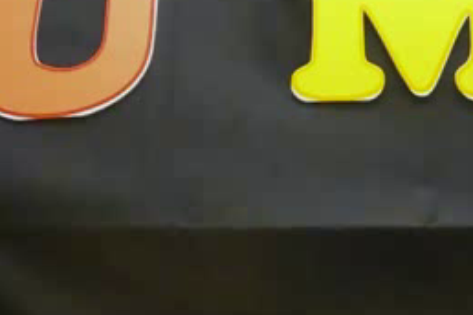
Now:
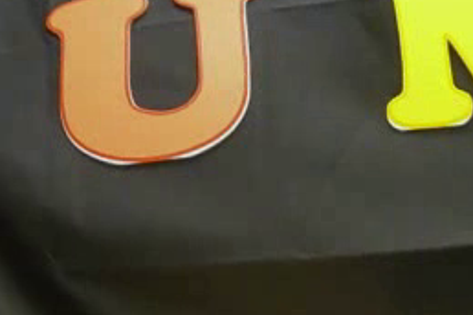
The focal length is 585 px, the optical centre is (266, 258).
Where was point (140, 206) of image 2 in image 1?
[30, 162]
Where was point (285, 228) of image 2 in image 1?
[172, 195]
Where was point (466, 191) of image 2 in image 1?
[370, 170]
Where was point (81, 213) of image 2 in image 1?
out of view
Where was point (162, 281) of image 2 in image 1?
[46, 243]
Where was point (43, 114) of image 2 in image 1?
out of view
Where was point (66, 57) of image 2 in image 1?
out of view
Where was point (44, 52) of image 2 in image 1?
out of view
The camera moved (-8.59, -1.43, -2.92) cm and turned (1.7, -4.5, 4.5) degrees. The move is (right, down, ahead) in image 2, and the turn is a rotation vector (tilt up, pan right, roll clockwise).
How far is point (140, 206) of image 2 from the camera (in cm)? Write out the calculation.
Match in image 1: (30, 162)
Lens distortion: too large to triangulate
Depth by eye: about 73.4 cm
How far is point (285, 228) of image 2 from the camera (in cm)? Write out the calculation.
Match in image 1: (172, 195)
Lens distortion: too large to triangulate
Depth by eye: about 71.7 cm
